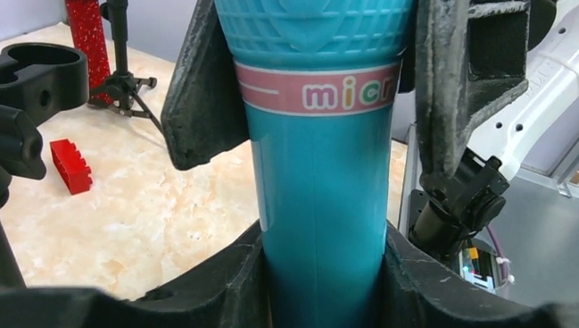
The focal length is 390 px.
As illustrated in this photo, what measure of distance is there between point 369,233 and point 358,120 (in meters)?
0.031

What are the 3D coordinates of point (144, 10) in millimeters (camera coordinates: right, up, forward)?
(-285, 302, 790)

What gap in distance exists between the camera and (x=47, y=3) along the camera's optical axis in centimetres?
78.7

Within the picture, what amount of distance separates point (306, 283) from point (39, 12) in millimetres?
891

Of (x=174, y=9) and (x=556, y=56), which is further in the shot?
(x=174, y=9)

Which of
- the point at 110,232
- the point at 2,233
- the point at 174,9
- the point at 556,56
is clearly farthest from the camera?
the point at 174,9

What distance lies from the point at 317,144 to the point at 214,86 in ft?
0.085

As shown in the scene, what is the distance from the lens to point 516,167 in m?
0.386

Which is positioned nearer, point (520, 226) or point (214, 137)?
point (214, 137)

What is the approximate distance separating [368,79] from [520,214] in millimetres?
643

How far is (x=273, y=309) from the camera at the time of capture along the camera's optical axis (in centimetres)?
11.2

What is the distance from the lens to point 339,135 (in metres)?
0.078

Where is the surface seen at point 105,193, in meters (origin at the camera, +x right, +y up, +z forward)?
(-0.213, -0.035, 0.466)

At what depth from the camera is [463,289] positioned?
7.5 cm

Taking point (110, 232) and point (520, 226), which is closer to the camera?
point (110, 232)

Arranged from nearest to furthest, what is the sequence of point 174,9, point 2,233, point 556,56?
point 2,233 → point 556,56 → point 174,9

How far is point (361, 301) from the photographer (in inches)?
3.95

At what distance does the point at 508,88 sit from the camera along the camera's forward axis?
0.106 meters

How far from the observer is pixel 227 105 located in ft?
0.292

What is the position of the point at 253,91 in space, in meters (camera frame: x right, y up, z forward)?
(-0.007, 0.015, 0.080)

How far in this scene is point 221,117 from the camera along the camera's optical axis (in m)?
0.088

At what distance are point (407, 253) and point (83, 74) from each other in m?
0.152

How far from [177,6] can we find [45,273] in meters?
0.563
